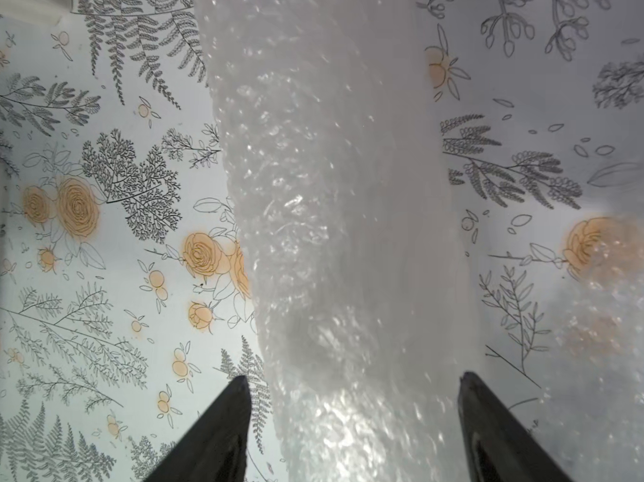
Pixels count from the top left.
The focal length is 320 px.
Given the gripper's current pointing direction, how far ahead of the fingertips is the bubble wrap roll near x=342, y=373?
roughly 0.6cm
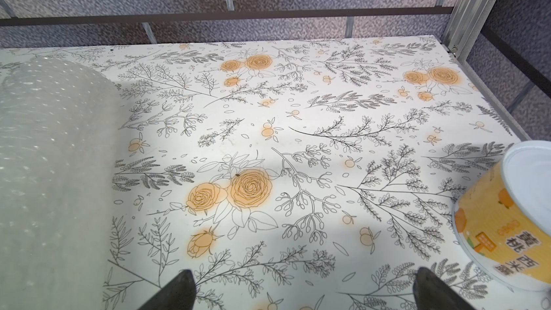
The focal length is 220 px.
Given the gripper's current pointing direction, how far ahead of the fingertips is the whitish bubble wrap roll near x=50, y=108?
roughly 10.1cm
